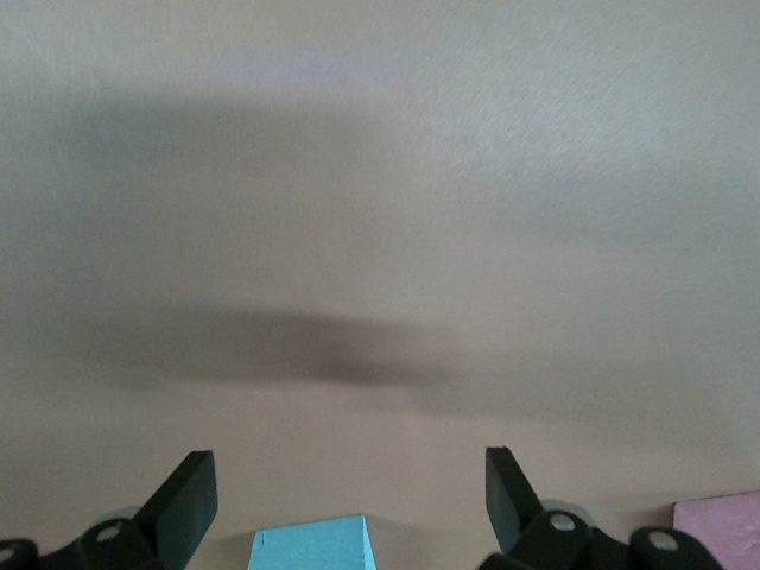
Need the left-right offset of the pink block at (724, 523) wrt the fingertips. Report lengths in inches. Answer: 8.0 right
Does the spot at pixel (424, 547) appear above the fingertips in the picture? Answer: no
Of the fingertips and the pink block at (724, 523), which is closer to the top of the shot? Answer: the fingertips
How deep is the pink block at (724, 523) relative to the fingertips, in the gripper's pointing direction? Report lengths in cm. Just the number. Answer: 7.9
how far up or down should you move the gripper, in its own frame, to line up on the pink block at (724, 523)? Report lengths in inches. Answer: 3.2 down
